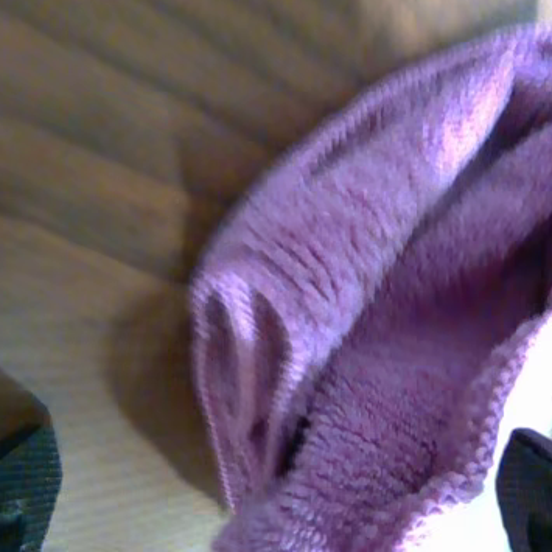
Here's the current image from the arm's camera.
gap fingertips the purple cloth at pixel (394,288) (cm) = 5
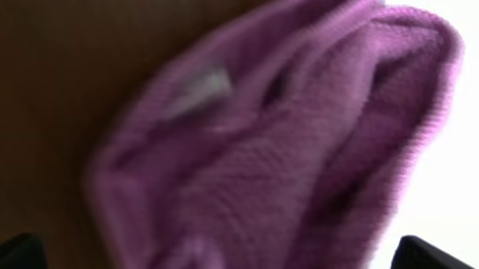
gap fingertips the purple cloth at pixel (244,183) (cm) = 4
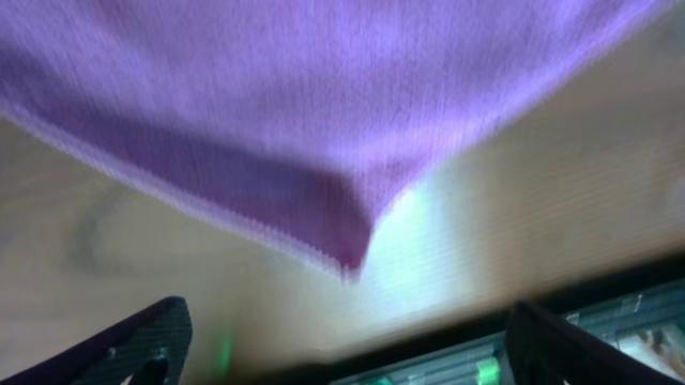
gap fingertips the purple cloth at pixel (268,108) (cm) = 9
